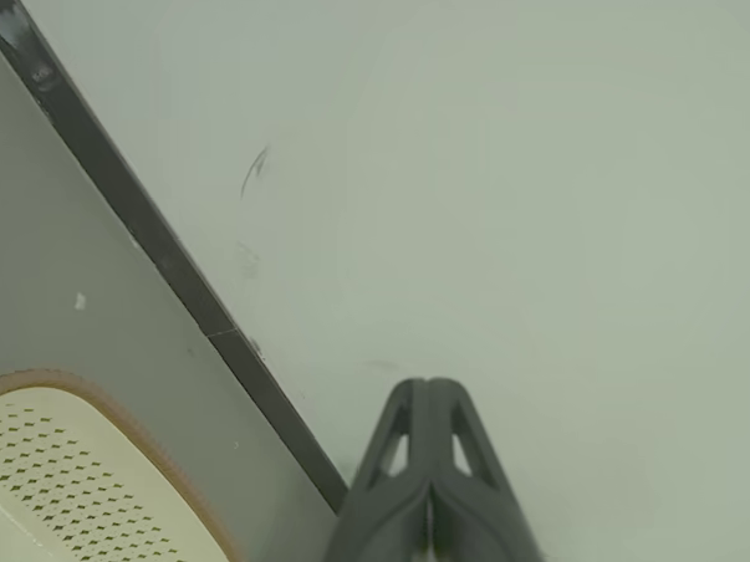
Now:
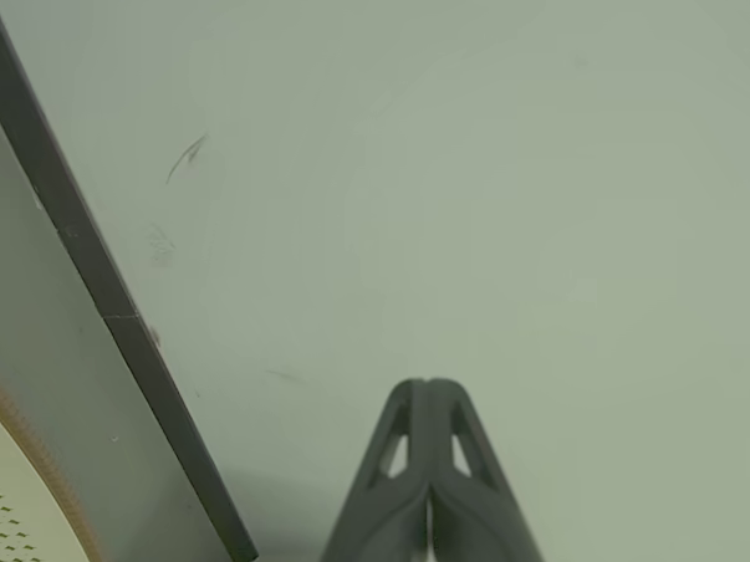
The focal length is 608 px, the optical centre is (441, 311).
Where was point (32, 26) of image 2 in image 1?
[97, 78]
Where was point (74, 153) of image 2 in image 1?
[154, 188]
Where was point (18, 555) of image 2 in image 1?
[164, 559]
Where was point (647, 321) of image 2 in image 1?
[738, 253]
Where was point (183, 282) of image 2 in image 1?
[272, 291]
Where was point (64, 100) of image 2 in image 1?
[137, 140]
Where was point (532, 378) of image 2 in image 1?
[626, 331]
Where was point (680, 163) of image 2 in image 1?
[747, 80]
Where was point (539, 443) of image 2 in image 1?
[643, 396]
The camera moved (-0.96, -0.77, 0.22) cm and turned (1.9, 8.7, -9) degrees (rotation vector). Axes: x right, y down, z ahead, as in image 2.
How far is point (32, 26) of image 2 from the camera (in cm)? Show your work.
Match in image 1: (97, 78)
Lens distortion: too large to triangulate
Depth by eye ≈ 49.3 cm
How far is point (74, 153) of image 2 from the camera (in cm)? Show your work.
Match in image 1: (154, 188)
Lens distortion: too large to triangulate
Depth by eye ≈ 55.7 cm
